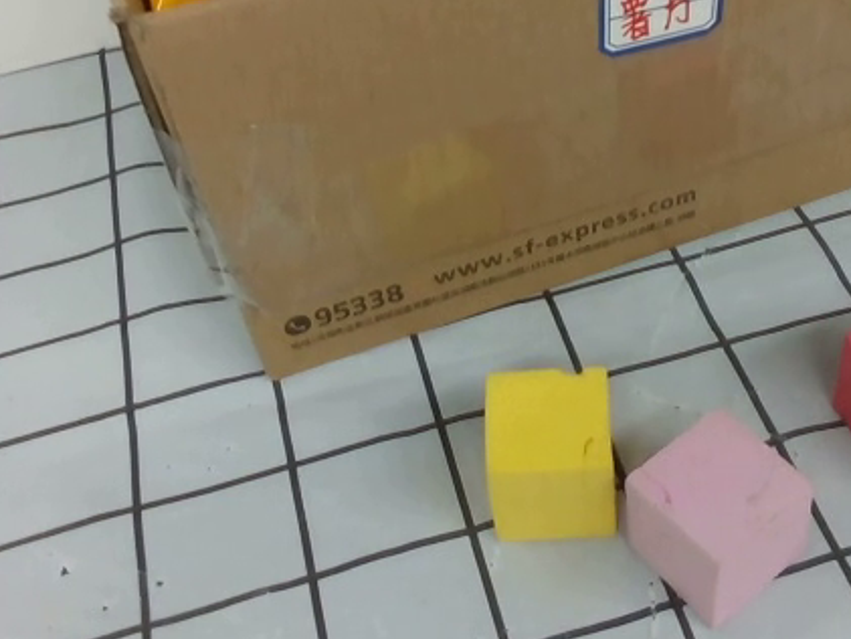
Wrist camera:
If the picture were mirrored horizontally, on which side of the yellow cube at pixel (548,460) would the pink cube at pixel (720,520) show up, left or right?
left
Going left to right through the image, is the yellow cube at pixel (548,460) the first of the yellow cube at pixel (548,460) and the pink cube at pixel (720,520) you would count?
yes
